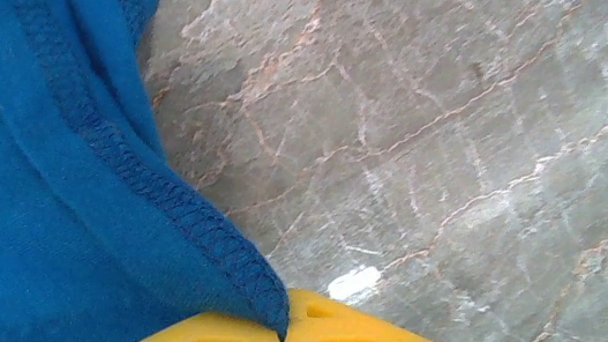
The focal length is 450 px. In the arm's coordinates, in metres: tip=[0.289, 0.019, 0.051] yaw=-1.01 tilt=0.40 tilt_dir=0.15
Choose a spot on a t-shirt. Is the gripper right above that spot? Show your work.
T-shirt: at (16, 157)
Going straight down, the gripper lands at: (264, 250)
Error right in the image ≈ -0.062 m
Error up in the image ≈ 0.029 m
Image right, in the arm's axes = (cos(yaw), sin(yaw)) = (cos(-1.01), sin(-1.01)) = (0.532, -0.847)
Image up, in the arm's axes = (-sin(yaw), cos(yaw)) = (0.847, 0.532)
Move = error right * image right + error up * image up = -0.062 * (0.532, -0.847) + 0.029 * (0.847, 0.532) = (-0.008, 0.068) m
Goal = tip + move = (0.289, 0.019) + (-0.008, 0.068) = (0.281, 0.087) m
Distance to move = sqrt((-0.008)^2 + 0.068^2) = 0.068 m
Lined up (within 0.02 m)? 0.068 >= 0.02, so no
